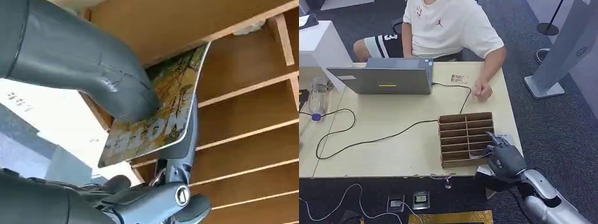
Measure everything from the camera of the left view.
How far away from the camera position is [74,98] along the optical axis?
0.218m

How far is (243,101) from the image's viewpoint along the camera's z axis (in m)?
0.156

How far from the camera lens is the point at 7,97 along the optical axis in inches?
8.31

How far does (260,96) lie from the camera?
15.3cm

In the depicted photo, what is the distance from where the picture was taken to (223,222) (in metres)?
0.214

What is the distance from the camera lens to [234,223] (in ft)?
0.686

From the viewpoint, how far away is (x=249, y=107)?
6.00 inches

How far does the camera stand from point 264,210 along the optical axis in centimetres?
20.6

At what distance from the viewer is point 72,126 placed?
0.817 ft
